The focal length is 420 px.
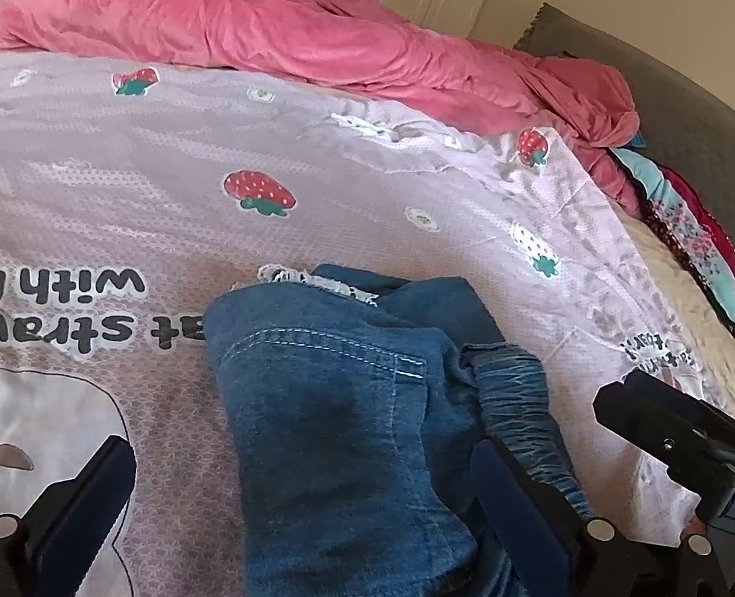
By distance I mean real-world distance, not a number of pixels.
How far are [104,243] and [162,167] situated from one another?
4.09 inches

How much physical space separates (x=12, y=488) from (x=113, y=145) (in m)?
0.281

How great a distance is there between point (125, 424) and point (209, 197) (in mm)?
185

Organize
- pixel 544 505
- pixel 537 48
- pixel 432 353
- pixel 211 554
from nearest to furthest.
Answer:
pixel 544 505 < pixel 211 554 < pixel 432 353 < pixel 537 48

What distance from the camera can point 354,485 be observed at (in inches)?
4.60

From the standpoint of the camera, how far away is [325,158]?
0.402m

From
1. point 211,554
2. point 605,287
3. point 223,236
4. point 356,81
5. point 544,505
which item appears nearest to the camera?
point 544,505

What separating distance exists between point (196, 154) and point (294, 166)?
0.091 metres

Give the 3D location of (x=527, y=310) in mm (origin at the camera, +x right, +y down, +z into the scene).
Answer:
(140, 8, 343)

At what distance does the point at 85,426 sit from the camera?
0.138m

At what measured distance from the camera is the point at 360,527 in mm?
106

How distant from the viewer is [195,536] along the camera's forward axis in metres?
0.127

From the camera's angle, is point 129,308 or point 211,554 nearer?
point 211,554

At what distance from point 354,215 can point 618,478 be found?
0.289m

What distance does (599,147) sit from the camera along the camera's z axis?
100.9 cm

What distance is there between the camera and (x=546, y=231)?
0.486 metres

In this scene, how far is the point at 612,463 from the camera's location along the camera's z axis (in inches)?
9.72

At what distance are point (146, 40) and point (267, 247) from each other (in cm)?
51.0

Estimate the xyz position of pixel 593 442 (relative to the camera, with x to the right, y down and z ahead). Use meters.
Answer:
(0.169, 0.099, 0.257)

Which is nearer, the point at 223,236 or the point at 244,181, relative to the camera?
the point at 223,236

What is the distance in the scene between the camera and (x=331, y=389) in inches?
5.54

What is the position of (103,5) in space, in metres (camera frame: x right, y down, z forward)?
(-0.375, -0.471, 0.421)

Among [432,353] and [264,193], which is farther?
[264,193]
